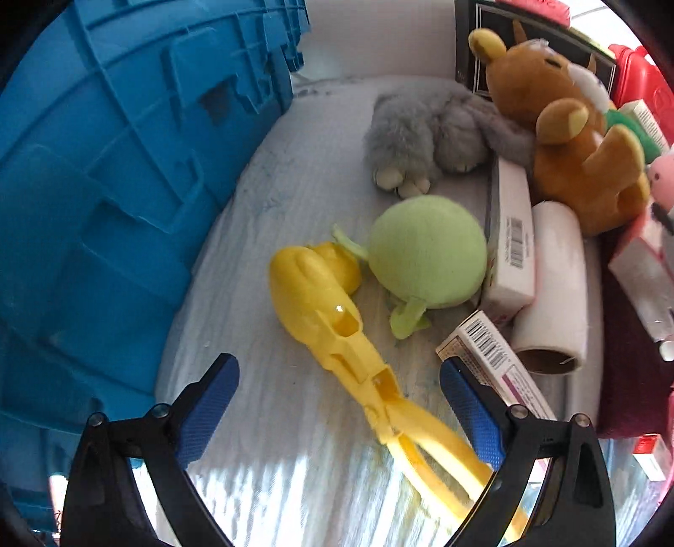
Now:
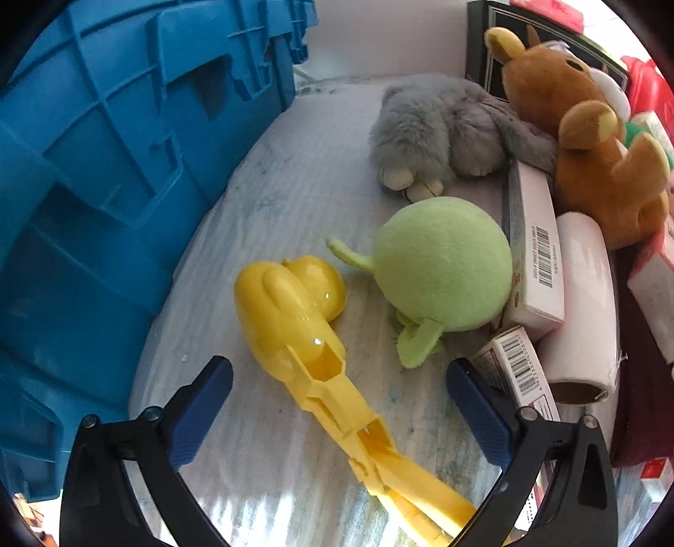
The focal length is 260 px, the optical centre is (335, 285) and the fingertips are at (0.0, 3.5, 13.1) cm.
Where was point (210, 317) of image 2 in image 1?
[229, 307]
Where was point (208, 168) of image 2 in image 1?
[219, 174]
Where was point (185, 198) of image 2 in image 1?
[203, 204]
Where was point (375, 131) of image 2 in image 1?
[367, 137]
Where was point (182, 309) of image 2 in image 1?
[203, 302]
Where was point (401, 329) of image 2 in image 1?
[394, 307]
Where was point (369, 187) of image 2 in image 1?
[364, 187]
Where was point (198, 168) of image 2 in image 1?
[211, 175]
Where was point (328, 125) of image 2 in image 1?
[325, 128]
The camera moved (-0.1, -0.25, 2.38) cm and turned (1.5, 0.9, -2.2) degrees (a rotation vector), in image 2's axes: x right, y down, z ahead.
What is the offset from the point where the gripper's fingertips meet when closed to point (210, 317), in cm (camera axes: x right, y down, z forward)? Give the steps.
Same point in image 1: (229, 307)
Lens distortion: too large to triangulate
Depth by eye: about 14.1 cm
Right of the camera: about -7.4 cm
Down from the camera: about 1.9 cm
From the fingertips = (right, down, depth) - fingertips = (-7.4, 1.9, 14.1) - (0.0, 3.5, 13.1) = (-7.4, -1.6, 1.0) cm
If I closed now, would that point be between the fingertips? no
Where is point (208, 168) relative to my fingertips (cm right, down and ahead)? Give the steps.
Same point in image 1: (219, 174)
Lens distortion: too large to triangulate
Depth by eye: about 17.7 cm
Right of the camera: about -10.3 cm
Down from the camera: about -9.6 cm
From the fingertips = (right, down, depth) - fingertips = (-10.3, -9.6, 17.7) - (0.0, 3.5, 13.1) = (-10.3, -13.1, 4.6) cm
If I closed now, would that point be between the fingertips? no
